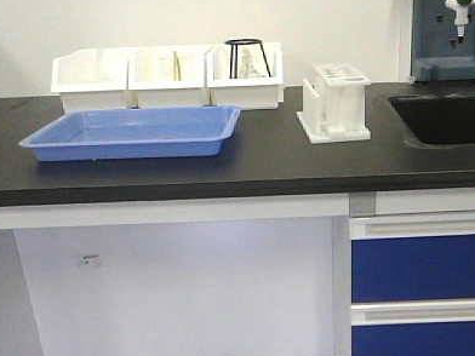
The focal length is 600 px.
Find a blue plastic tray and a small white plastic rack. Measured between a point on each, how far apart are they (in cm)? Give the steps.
Blue plastic tray: at (55, 143), depth ≈ 101.7 cm
Small white plastic rack: at (332, 116), depth ≈ 100.8 cm
Offset across the image ≈ 47.1 cm
Depth offset = 101.7 − 100.8 = 0.9 cm
Distance = √(offset across the image² + depth offset²) = √(47.1² + 0.9²) = 47.1 cm
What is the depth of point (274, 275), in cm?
130.1
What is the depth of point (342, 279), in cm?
104.0
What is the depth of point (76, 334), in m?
1.353
